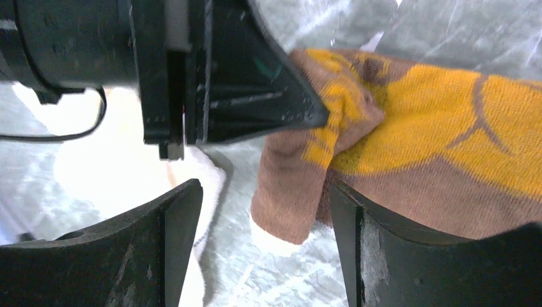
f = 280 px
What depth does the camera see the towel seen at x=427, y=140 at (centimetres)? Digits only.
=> 15.9
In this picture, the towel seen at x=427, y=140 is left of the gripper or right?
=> right
